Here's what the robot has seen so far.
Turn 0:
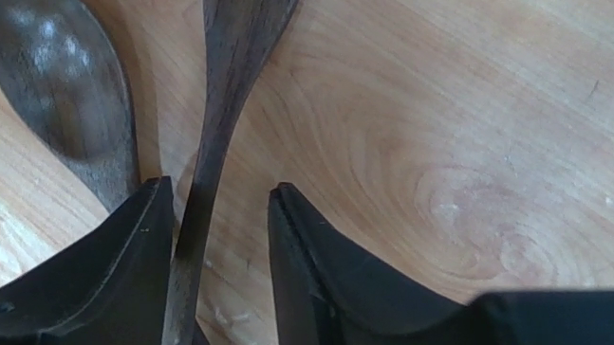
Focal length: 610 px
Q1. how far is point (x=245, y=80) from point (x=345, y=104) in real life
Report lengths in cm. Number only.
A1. 2.5

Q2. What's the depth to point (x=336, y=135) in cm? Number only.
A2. 14.9

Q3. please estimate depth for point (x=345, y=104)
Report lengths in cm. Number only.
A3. 14.7

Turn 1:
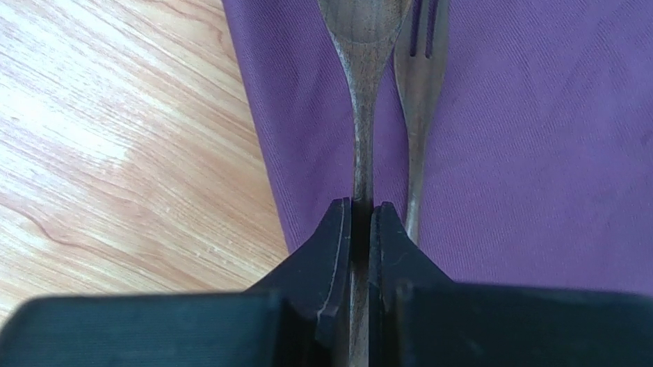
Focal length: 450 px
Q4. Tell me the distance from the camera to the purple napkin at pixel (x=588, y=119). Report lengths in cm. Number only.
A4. 20.9

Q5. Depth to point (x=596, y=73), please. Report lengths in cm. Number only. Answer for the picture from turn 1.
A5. 20.3

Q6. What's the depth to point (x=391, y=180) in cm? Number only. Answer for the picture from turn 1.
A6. 20.5

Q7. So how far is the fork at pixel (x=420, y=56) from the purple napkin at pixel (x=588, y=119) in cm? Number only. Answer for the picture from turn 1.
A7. 9.3

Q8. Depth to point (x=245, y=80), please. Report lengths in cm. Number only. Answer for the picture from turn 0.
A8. 14.4

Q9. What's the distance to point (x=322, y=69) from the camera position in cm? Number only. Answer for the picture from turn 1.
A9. 18.8

